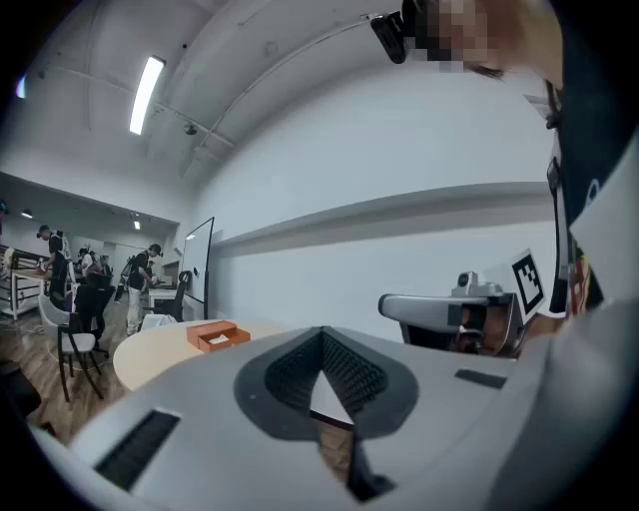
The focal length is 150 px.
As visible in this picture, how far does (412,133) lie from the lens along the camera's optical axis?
2.096ft

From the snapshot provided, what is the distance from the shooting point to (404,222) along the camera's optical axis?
0.750 meters

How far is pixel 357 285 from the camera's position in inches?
33.04

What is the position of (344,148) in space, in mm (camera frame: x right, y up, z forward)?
(160, 700, 854)

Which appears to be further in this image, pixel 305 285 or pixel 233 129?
pixel 233 129

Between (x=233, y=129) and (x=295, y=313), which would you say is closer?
(x=295, y=313)

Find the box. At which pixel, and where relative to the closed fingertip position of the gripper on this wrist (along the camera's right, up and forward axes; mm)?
(216, 335), offset (-559, -374, 536)

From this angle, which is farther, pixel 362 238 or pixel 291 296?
pixel 291 296

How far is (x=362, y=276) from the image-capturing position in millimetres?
832

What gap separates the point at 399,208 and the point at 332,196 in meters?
0.388

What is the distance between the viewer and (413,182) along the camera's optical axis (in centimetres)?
61.7

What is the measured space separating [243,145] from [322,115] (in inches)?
55.50

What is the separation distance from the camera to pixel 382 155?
71.8 cm

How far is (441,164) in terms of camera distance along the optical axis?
55.2cm

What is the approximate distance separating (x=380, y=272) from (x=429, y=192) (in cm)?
48.1

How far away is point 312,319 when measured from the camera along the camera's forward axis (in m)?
0.957

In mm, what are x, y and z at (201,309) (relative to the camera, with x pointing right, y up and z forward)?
(-1918, -882, 1973)

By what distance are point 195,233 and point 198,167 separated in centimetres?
169.7
